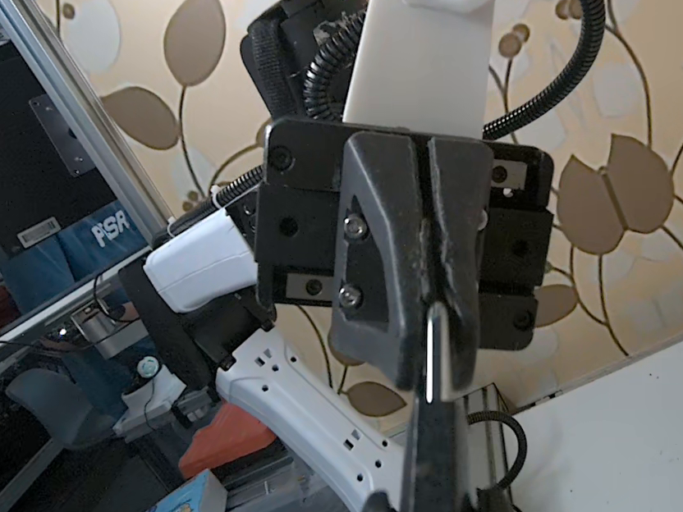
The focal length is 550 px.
What's nearer the camera in this picture, the surface at (x=47, y=54) or the surface at (x=410, y=105)? The nearer one is the surface at (x=410, y=105).
Taking 43 centimetres as the threshold, is the surface at (x=621, y=198) beyond it from the camera? Answer yes or no. Yes.
what depth is the surface at (x=148, y=164) at
(Unit: centimeters) Roughly is fine. I'd estimate 78 centimetres.
Please report the distance between the lens and the surface at (x=634, y=212). (Unit: centimeters) Roughly is fine. Roughly 68 centimetres.
Let me know the depth of the surface at (x=630, y=230). (Unit: centimeters) Roughly is fine. The depth is 68 centimetres.
Tell me if the surface at (x=595, y=386) is beyond 37 centimetres from the camera. Answer yes or no. Yes.
